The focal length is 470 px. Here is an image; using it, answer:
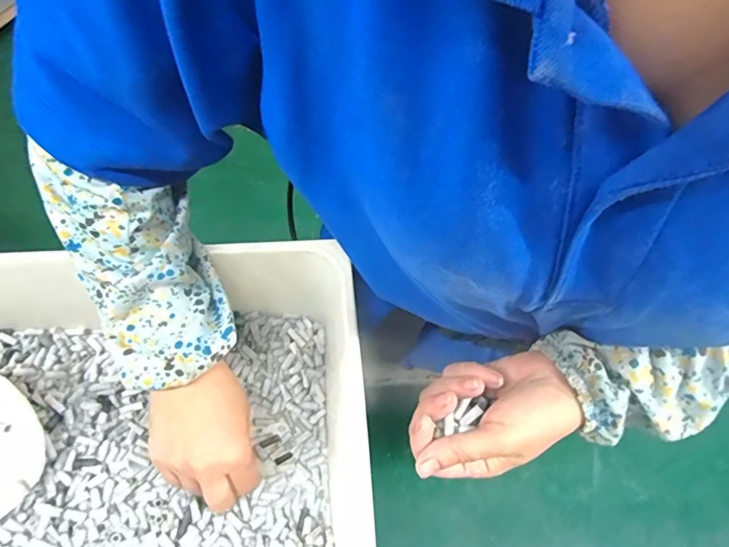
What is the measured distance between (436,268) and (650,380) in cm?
14.8

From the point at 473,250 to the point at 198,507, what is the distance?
0.987 feet

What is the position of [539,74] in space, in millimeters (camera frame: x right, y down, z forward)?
(48, -55, 134)

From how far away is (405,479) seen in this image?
401 millimetres

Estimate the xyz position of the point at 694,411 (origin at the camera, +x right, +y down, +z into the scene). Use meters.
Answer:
(0.194, 0.082, 0.285)

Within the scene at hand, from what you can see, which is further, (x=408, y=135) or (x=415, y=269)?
(x=415, y=269)

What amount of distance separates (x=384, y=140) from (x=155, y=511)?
33.3 cm

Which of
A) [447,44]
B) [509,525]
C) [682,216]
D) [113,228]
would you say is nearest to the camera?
[447,44]

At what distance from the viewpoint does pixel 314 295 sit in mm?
412

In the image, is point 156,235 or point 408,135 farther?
point 156,235

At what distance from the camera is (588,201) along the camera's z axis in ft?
0.62

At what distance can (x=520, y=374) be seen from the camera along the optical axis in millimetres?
308

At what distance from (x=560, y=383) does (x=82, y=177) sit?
12.07 inches

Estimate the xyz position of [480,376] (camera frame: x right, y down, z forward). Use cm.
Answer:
(7.4, 6.6, 30.5)

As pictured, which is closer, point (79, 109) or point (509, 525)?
point (79, 109)

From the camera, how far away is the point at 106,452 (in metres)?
0.36

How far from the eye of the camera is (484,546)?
37.9cm

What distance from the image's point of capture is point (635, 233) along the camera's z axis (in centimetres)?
19.3

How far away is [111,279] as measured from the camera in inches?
11.18

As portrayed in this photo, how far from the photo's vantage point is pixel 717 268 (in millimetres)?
193

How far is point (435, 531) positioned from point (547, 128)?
33.6 cm

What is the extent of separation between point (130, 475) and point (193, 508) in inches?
2.28

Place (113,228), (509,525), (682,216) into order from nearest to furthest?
(682,216)
(113,228)
(509,525)
